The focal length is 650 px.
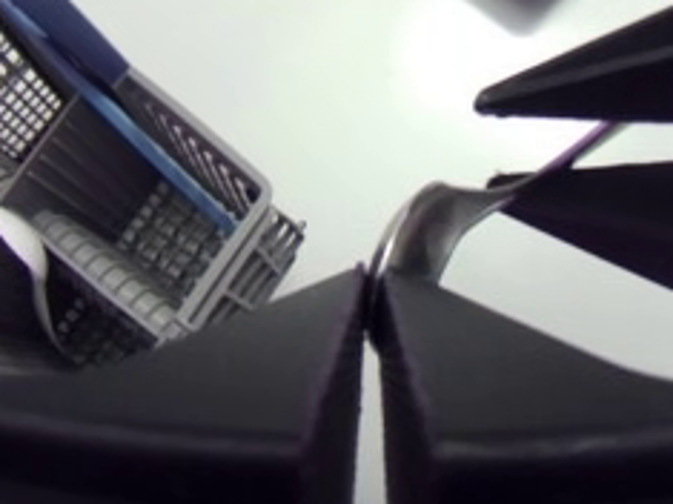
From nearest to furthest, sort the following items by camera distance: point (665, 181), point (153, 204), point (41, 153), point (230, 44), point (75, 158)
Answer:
point (665, 181), point (41, 153), point (75, 158), point (153, 204), point (230, 44)

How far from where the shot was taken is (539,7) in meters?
0.334

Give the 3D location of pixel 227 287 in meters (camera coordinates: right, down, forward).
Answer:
(-0.033, 0.012, 0.199)

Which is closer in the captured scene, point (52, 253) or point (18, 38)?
point (52, 253)

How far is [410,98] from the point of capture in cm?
32.4

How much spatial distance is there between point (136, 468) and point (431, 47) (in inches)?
12.63

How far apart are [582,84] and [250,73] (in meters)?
0.242

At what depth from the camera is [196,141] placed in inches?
8.12

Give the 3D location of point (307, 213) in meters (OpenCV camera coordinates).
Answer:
(-0.014, -0.019, 0.315)

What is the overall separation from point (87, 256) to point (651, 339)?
0.264 metres

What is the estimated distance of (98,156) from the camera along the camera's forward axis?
231mm

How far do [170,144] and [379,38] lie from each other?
144 millimetres

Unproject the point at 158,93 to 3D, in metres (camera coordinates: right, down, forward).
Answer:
(-0.058, -0.050, 0.201)

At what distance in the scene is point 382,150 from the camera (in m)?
0.320

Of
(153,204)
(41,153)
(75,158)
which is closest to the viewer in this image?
(41,153)

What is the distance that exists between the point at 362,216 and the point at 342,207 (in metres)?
0.011

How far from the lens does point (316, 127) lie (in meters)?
0.322

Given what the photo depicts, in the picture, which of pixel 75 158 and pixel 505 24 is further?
pixel 505 24

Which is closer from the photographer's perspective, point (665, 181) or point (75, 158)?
point (665, 181)

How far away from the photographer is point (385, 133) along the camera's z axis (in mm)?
322

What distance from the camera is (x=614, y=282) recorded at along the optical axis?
1.012 feet

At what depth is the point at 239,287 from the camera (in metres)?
0.214

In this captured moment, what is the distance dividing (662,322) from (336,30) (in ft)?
0.762
